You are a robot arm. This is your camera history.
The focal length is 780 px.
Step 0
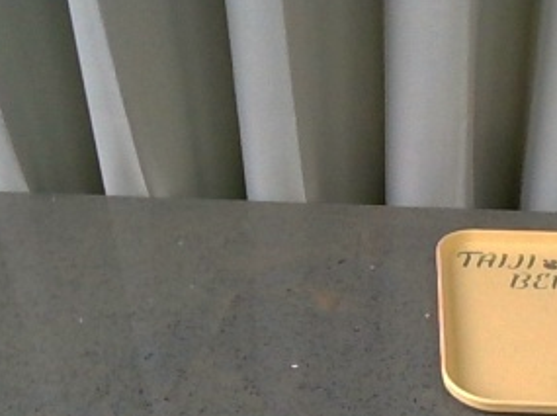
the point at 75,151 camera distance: 79.6 cm
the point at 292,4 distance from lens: 64.5 cm
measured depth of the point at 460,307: 56.0 cm
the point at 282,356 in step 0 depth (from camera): 53.0 cm
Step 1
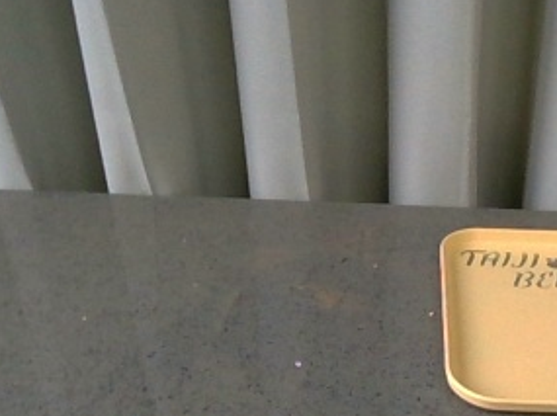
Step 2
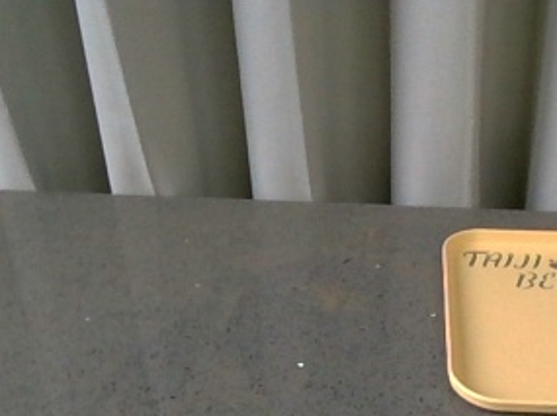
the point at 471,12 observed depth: 62.7 cm
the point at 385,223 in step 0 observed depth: 70.7 cm
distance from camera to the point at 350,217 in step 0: 72.5 cm
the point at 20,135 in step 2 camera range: 76.3 cm
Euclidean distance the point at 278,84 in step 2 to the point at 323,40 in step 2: 5.4 cm
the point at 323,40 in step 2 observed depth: 68.1 cm
